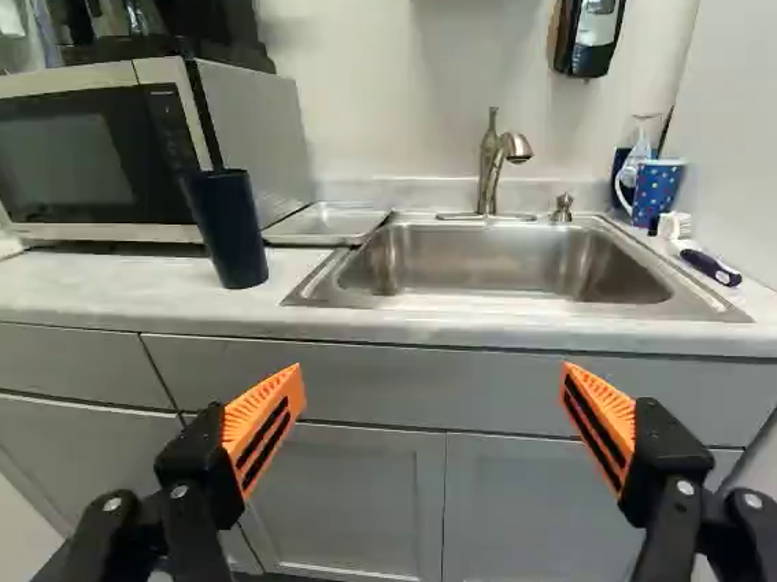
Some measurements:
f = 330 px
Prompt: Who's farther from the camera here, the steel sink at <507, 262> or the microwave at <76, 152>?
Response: The steel sink is further.

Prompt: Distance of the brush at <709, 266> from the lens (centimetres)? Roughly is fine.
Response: It's about 52 cm away.

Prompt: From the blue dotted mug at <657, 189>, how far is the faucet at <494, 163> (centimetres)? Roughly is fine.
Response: That's roughly 36 cm.

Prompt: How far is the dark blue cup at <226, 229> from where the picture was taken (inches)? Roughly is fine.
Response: It's roughly 18 in from the lens.

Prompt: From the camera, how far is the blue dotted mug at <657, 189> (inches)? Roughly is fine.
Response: It's 28 in away.

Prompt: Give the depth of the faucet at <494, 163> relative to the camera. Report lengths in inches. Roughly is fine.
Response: 29 in.

